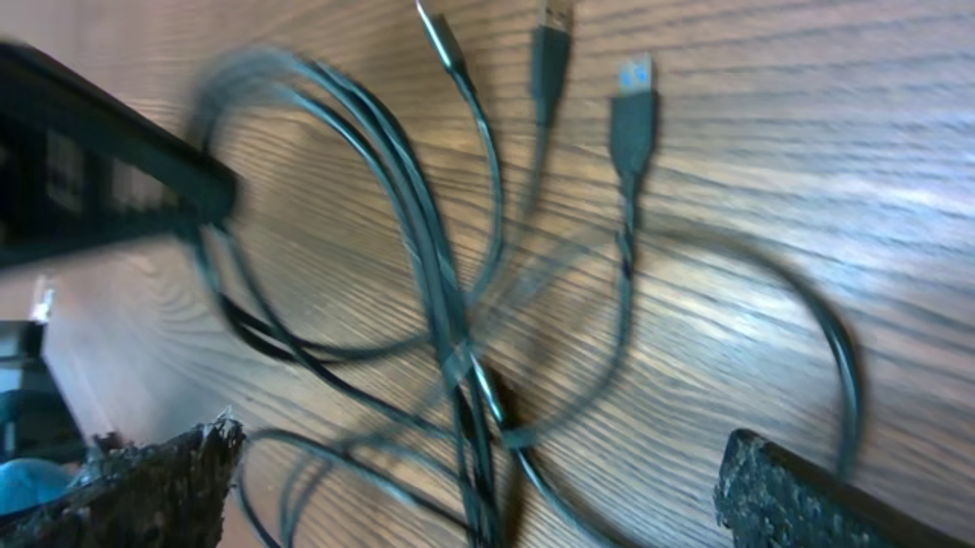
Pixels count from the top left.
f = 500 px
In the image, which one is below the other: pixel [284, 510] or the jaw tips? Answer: Pixel [284, 510]
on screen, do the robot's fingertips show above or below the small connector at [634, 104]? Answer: Below
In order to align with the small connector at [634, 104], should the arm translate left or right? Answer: Right
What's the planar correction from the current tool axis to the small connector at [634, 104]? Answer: 0.054 m right, 0.052 m up
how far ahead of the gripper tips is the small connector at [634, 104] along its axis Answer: 0.116 m
